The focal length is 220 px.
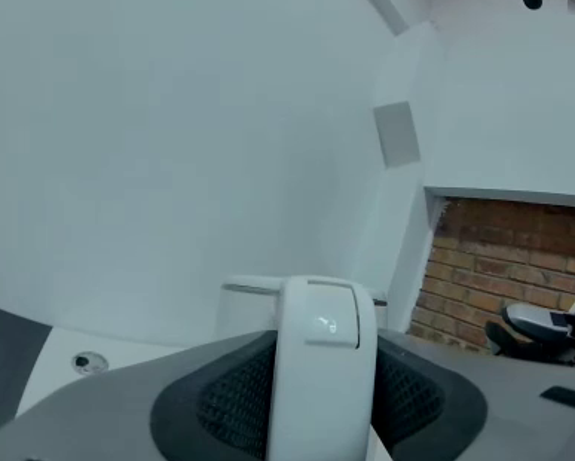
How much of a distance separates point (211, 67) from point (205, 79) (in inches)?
1.20

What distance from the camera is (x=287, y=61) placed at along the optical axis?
46.6cm

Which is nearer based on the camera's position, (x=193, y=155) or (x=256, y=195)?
(x=193, y=155)

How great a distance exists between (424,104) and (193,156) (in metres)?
0.709

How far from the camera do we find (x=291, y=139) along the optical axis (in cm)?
51.2

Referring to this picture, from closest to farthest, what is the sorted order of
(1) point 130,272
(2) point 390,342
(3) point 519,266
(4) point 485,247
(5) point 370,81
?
1. (2) point 390,342
2. (1) point 130,272
3. (3) point 519,266
4. (4) point 485,247
5. (5) point 370,81

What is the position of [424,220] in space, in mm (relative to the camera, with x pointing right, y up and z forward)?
(460, 31, 674)

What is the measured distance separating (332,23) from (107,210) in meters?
0.748

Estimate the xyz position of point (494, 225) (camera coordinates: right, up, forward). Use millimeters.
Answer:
(650, 12, 541)

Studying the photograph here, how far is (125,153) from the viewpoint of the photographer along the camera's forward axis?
0.333 meters

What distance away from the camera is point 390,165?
0.721 meters

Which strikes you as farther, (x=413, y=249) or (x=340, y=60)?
(x=413, y=249)

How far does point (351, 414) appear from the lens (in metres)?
0.075

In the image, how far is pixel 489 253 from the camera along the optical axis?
534mm

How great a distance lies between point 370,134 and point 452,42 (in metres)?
0.673

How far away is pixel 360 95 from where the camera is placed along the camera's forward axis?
61.9 cm

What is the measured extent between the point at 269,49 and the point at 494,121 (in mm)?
694

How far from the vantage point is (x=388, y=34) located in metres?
0.665

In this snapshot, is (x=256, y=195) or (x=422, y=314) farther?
(x=422, y=314)

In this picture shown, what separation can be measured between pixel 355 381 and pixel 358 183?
654mm

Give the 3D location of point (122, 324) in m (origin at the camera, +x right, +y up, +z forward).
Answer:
(-0.314, -0.178, 0.364)

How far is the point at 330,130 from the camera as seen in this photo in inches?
22.57

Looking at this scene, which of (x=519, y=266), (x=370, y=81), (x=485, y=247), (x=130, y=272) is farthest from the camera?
(x=370, y=81)
